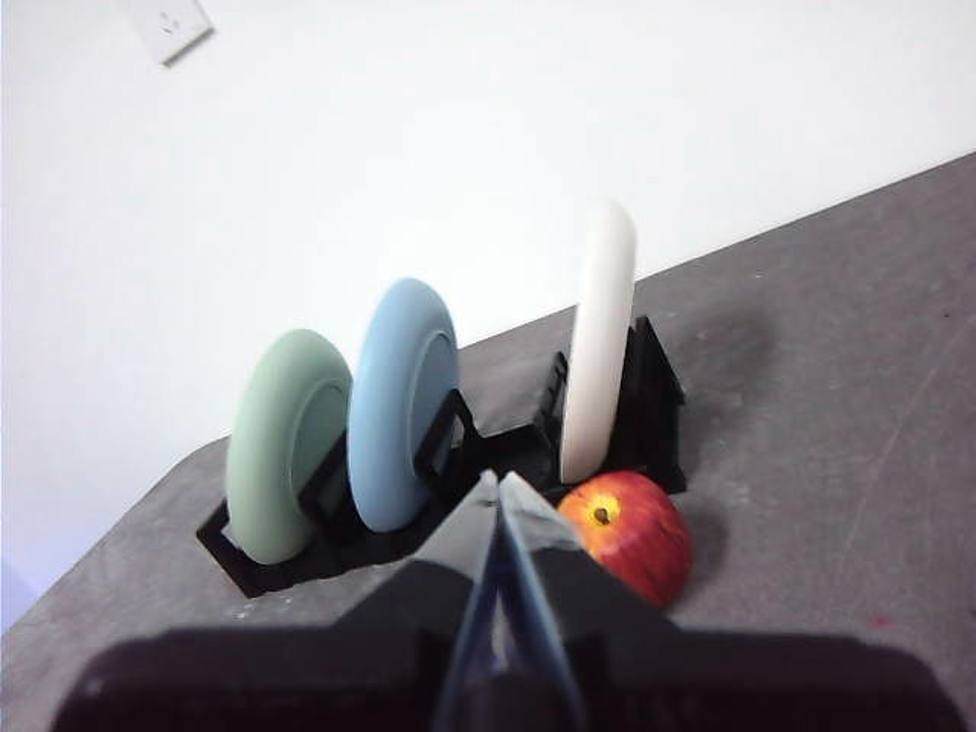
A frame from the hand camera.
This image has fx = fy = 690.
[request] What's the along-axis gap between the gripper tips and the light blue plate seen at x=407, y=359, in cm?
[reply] 31.8
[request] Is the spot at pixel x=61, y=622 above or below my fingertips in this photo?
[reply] below
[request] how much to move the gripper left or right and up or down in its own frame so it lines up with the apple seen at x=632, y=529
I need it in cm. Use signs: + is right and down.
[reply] (+6.8, +13.5)
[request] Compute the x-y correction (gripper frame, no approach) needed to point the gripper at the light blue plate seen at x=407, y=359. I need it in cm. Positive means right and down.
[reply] (-6.1, +9.2)
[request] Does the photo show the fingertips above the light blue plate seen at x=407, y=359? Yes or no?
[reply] no
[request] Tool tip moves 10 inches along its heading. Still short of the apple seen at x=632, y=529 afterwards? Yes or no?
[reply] no
